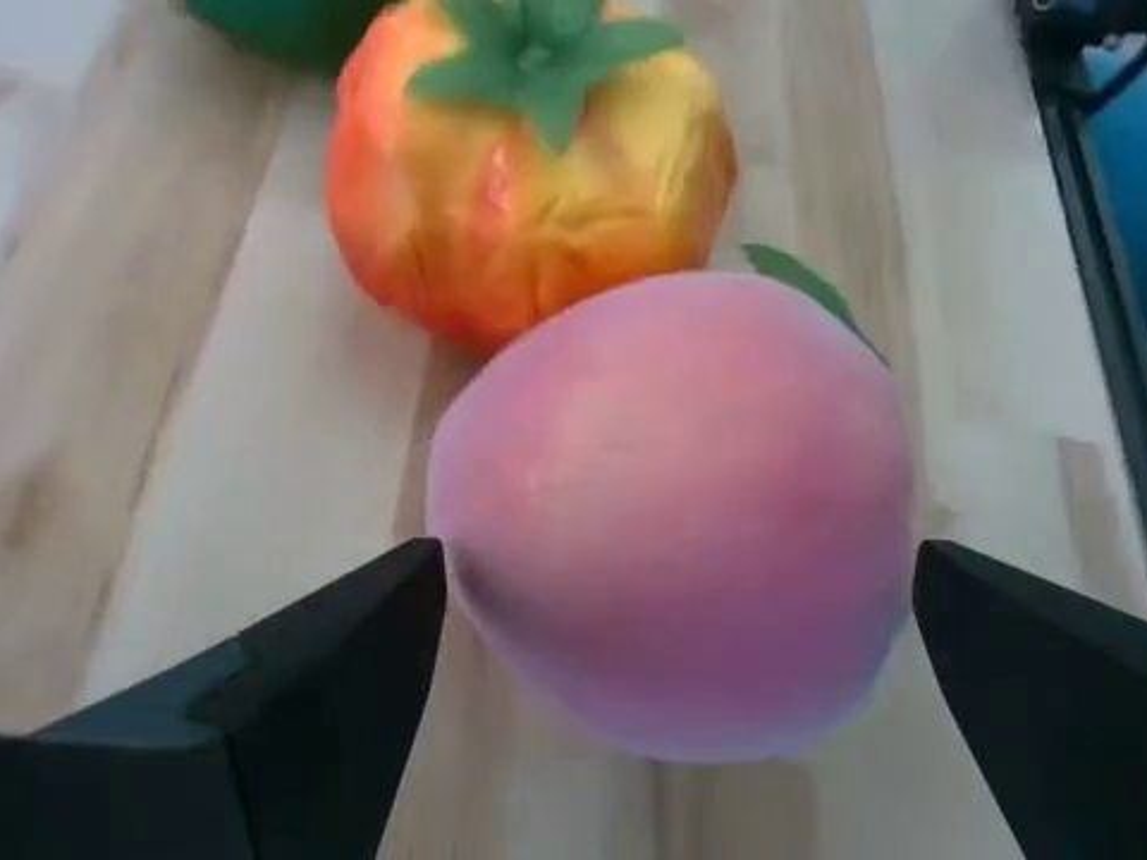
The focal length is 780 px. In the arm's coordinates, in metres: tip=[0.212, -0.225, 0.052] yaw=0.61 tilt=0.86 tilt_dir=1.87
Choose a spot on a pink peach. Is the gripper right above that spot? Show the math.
Pink peach: at (677, 538)
Where the gripper would land: (685, 572)
Offset right in the image: about -0.008 m
Offset up in the image: about -0.001 m
Image right, in the arm's axes = (cos(yaw), sin(yaw)) = (cos(0.61), sin(0.61)) = (0.820, 0.573)
Image up, in the arm's axes = (-sin(yaw), cos(yaw)) = (-0.573, 0.820)
Move = offset right * image right + offset up * image up = -0.008 * (0.820, 0.573) + (-0.001) * (-0.573, 0.820) = (-0.006, -0.005) m
New position = tip + move = (0.212, -0.225) + (-0.006, -0.005) = (0.206, -0.230) m
Length of the move = sqrt((-0.006)^2 + (-0.005)^2) = 0.008 m
Lined up (within 0.02 m)? 0.008 < 0.02, so yes
